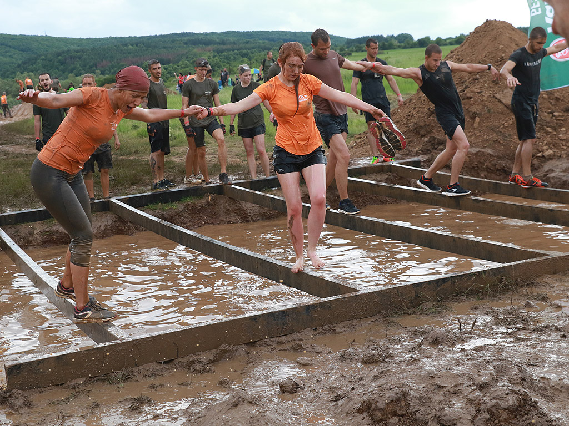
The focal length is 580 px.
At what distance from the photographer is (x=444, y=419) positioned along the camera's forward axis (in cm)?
273

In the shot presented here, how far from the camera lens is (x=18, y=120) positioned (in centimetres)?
3897

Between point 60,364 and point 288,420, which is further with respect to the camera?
point 60,364

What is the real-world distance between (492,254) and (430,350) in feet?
7.10

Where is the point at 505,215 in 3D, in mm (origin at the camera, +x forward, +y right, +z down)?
(7102, 2708, 31)

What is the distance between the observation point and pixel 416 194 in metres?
8.11

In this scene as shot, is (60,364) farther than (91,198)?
No

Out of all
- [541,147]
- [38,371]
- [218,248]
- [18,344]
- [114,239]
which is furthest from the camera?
[541,147]

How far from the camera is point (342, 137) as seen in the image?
695cm

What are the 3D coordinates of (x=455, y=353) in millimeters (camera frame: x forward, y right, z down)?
(3520, 1039, 854)

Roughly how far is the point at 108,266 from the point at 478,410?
5.00 meters

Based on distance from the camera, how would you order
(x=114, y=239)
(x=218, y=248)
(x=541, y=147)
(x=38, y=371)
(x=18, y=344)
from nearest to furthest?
(x=38, y=371) → (x=18, y=344) → (x=218, y=248) → (x=114, y=239) → (x=541, y=147)

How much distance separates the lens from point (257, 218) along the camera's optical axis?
29.2ft

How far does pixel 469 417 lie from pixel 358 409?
534 millimetres

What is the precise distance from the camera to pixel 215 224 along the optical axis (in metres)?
8.73

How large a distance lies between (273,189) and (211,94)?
6.09 feet

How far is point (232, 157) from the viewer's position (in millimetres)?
13375

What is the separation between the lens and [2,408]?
10.8ft

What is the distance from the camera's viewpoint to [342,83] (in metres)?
7.24

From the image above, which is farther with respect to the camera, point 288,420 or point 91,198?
point 91,198

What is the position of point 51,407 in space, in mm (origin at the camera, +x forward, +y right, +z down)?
(3271, -1310, 1097)

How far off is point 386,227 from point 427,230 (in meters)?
0.54

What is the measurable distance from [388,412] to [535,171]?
8.55 meters
